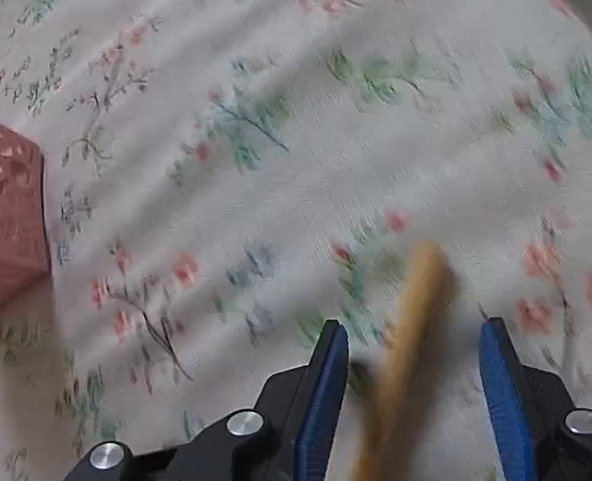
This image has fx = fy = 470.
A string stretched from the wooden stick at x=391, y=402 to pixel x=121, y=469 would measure 7.5 centimeters.
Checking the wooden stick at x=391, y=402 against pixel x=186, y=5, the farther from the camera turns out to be pixel x=186, y=5.
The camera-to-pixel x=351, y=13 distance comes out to 15.2 centimeters.
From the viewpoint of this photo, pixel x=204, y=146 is 16.4 centimeters away.
